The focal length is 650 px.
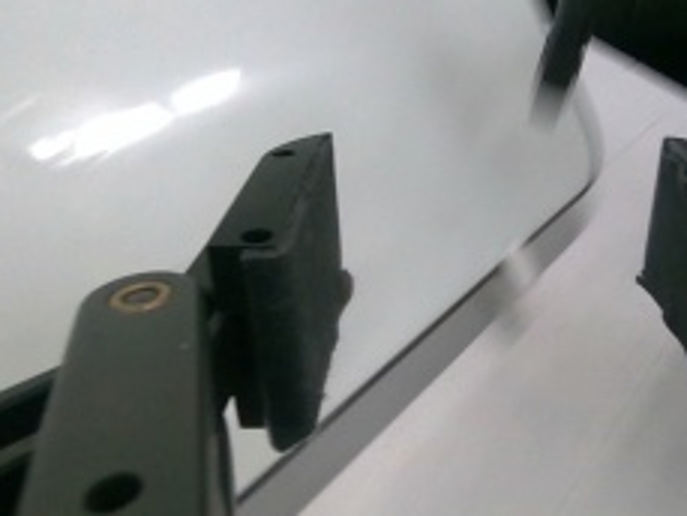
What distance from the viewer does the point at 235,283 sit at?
84 mm

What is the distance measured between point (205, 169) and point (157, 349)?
154 millimetres

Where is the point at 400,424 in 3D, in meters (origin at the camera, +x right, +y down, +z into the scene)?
(0.024, 0.067, 0.264)

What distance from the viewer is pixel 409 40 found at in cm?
27.6

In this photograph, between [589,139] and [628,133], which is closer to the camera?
[589,139]

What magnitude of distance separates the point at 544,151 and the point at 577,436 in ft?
0.46

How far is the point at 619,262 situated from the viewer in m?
0.34

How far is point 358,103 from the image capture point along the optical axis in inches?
10.11

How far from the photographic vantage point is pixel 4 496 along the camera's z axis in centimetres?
7.4

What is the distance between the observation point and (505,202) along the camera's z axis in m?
0.29

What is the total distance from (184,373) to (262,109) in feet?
0.58

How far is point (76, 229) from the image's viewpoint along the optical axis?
19.6 centimetres

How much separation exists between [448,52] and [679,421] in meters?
0.20

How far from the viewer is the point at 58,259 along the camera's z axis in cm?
19.3

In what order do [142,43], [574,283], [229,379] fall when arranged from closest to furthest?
[229,379] → [142,43] → [574,283]

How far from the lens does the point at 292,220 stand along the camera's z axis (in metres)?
0.09

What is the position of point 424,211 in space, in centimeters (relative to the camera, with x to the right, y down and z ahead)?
(3.4, -1.9, 26.5)

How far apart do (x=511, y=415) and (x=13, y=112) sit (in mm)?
208

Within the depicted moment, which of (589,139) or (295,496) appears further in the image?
(589,139)

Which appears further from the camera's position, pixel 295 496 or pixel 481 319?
pixel 481 319

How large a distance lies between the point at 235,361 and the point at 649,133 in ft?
1.43

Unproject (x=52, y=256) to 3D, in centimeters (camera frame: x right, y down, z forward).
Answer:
(-7.7, 0.0, 19.2)

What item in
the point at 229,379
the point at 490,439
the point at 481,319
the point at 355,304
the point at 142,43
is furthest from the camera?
the point at 481,319
